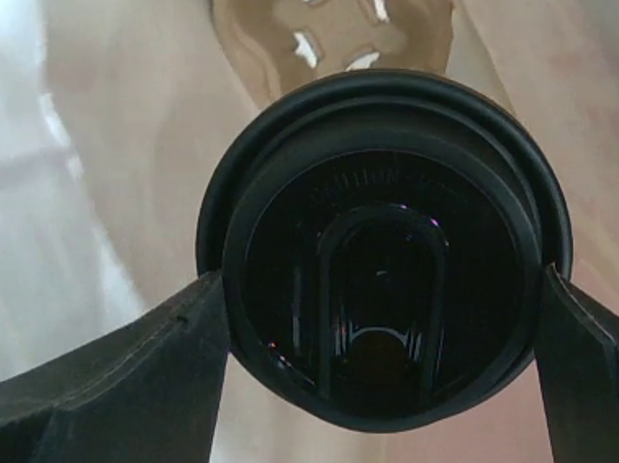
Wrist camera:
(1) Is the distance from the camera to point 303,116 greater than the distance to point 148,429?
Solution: Yes.
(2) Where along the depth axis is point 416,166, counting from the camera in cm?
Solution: Measured from the camera, point 416,166 is 13.4 centimetres away.
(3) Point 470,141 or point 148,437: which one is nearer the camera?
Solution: Looking at point 470,141 and point 148,437, the camera sits closer to point 148,437.
